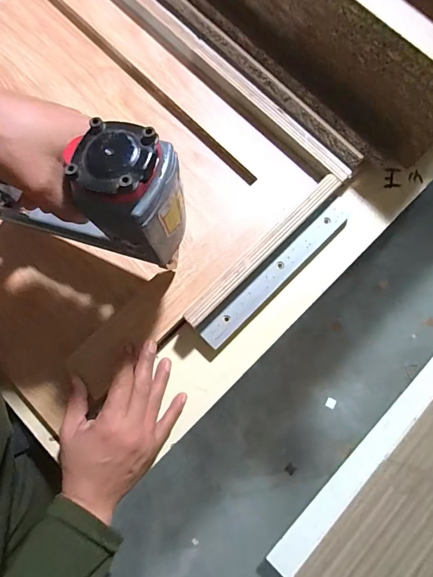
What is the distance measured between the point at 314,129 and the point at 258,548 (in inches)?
43.12

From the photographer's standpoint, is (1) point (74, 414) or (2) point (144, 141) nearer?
(2) point (144, 141)

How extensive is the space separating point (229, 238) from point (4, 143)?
23.1 cm

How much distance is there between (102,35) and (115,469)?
0.495 metres

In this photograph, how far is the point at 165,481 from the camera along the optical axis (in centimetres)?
109.3

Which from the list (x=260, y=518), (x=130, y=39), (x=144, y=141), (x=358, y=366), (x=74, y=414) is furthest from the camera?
(x=358, y=366)

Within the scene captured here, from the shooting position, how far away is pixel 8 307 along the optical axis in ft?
1.318

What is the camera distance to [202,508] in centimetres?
107.9

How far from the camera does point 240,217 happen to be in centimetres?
40.9

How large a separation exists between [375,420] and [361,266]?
51.6cm

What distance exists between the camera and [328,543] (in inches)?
36.47

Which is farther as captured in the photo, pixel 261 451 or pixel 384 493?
pixel 261 451

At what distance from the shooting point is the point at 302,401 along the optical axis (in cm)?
115.5

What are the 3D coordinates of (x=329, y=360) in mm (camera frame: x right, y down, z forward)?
(373, 239, 1204)

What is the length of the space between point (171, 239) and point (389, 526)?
87.5cm

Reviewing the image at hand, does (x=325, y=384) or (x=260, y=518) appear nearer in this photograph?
(x=260, y=518)

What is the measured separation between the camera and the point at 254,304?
392 millimetres

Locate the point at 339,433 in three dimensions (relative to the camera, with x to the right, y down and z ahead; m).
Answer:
(0.366, 0.429, 1.081)

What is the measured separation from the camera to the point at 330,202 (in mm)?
410

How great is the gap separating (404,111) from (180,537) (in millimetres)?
1177

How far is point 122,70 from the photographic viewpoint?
44.9 centimetres

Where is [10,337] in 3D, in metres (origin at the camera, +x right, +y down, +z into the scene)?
(-0.225, 0.053, 0.399)

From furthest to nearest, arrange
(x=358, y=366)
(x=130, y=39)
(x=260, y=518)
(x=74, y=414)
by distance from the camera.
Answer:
(x=358, y=366) → (x=260, y=518) → (x=130, y=39) → (x=74, y=414)
